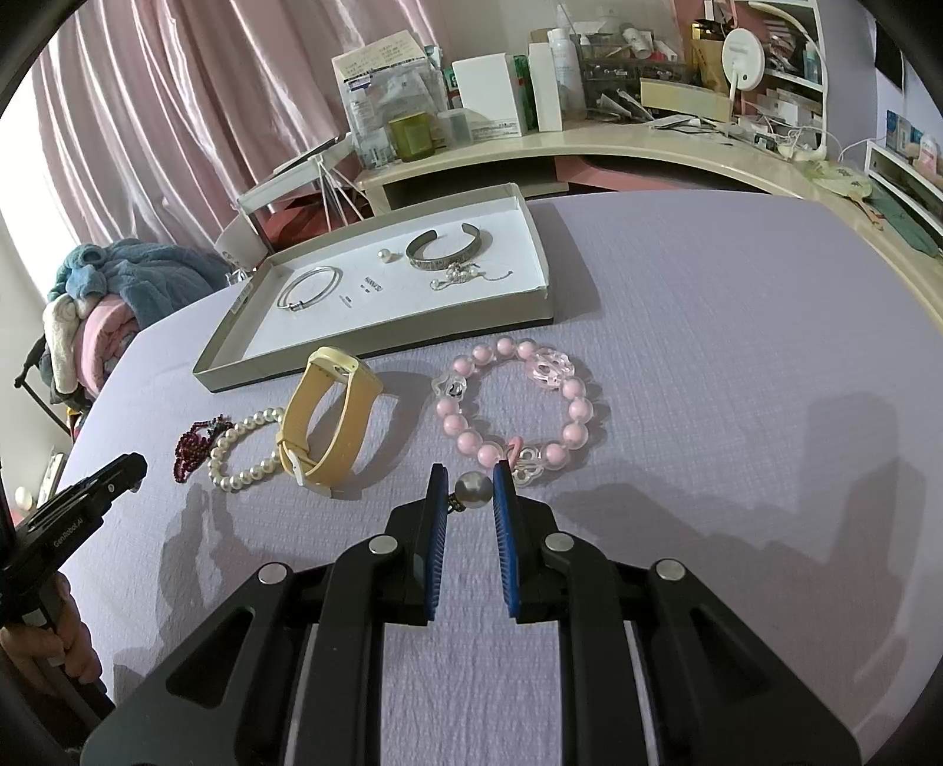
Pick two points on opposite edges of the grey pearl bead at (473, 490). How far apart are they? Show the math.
Physical size ≈ 1.3 cm
Edge pixels: (473, 471), (473, 508)
Size in the image = 508 − 471 = 37 px
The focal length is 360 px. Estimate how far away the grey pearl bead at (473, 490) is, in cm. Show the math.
Distance = focal length × physical size / size in the image = 360 × 1.3 / 37 = 12.6 cm
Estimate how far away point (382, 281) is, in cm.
30.1
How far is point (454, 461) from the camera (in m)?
0.174
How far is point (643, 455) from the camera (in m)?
0.152
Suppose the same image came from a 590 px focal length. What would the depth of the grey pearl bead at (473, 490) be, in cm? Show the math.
Distance = focal length × physical size / size in the image = 590 × 1.3 / 37 = 20.7 cm
